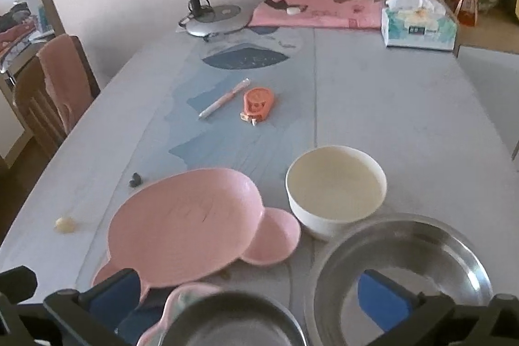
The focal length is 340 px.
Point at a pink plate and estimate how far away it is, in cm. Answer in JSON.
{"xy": [179, 231], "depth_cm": 42.2}
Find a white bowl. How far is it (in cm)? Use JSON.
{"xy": [335, 185], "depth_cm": 40.6}
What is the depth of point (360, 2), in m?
0.808
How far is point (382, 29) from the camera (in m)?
0.690
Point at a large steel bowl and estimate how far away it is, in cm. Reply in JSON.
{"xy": [422, 253], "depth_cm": 32.3}
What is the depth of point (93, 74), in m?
1.184
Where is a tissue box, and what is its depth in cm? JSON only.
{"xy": [424, 29], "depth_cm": 59.9}
